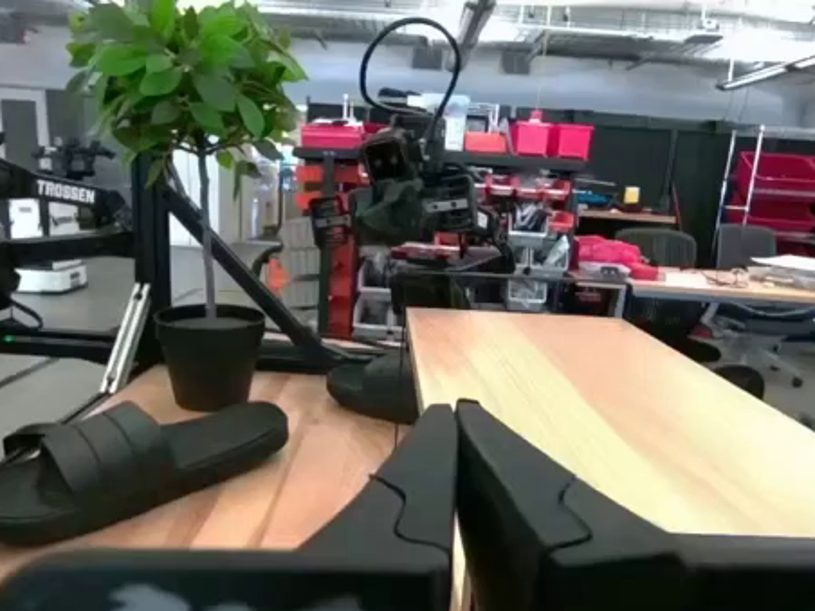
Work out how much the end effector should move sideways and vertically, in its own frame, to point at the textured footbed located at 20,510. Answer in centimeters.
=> It's 26.2 cm left and 19.8 cm down in the gripper's frame.
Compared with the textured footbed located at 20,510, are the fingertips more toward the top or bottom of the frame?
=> The fingertips are closer to the top edge than the textured footbed located at 20,510.
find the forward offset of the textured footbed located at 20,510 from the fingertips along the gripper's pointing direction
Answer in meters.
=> I'd say 0.223 m.
